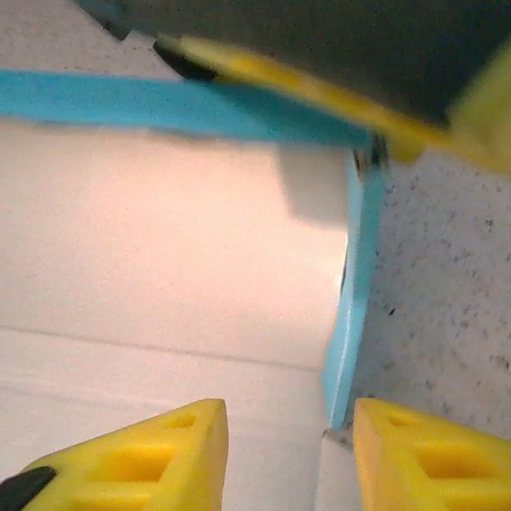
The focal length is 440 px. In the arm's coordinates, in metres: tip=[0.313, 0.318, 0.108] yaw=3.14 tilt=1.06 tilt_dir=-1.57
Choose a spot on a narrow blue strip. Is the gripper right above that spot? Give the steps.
Narrow blue strip: at (231, 111)
Going straight down, the gripper lands at: (295, 484)
Offset right in the image ~ -0.011 m
Offset up in the image ~ 0.052 m
Image right, in the arm's axes = (cos(yaw), sin(yaw)) = (cos(3.14), sin(3.14)) = (-1.000, 0.002)
Image up, in the arm's axes = (-sin(yaw), cos(yaw)) = (-0.002, -1.000)
Move = offset right * image right + offset up * image up = -0.011 * (-1.000, 0.002) + 0.052 * (-0.002, -1.000) = (0.011, -0.052) m
New position = tip + move = (0.313, 0.318) + (0.011, -0.052) = (0.324, 0.266) m
Length of the move = sqrt(0.011**2 + (-0.052)**2) = 0.053 m
Lined up (within 0.02 m)? 0.053 >= 0.02, so no
